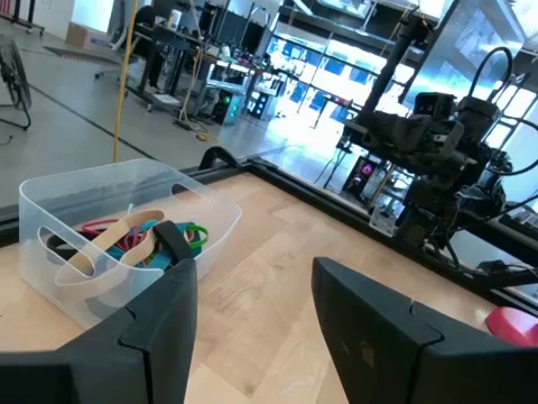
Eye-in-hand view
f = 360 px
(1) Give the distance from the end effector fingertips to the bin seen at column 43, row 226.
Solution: Around 8.7 inches, I'd say.
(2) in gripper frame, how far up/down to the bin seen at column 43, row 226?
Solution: You'd move 2.1 inches down.
